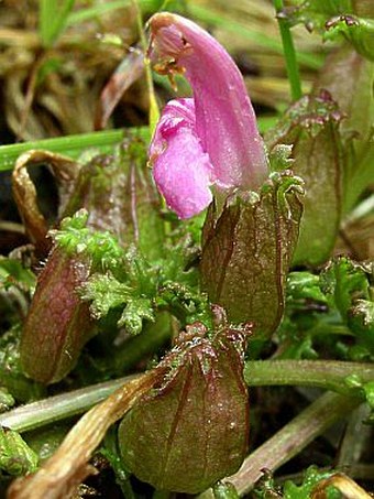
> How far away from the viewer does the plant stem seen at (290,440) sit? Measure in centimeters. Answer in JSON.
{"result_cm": 10}
